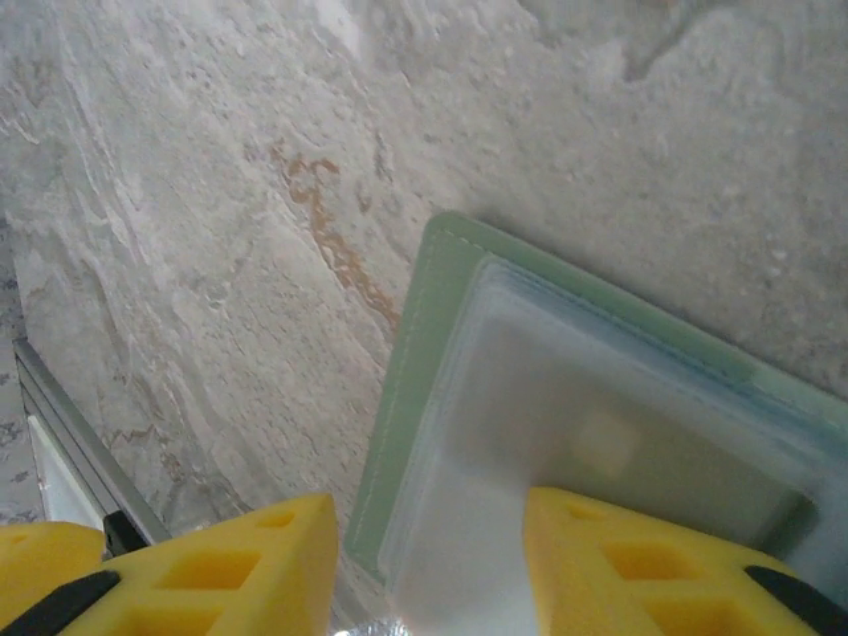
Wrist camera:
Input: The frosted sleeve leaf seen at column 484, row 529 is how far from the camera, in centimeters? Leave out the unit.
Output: 10.8
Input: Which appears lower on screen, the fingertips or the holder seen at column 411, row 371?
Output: the fingertips
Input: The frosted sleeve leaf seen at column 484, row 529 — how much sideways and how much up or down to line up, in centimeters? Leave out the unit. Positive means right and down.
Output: (1.1, 1.4)
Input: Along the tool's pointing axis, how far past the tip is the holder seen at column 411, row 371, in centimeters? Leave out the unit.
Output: 3.3
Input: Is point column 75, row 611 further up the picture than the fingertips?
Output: no
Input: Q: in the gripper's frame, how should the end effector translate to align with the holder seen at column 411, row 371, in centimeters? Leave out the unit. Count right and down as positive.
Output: (-0.4, -1.0)
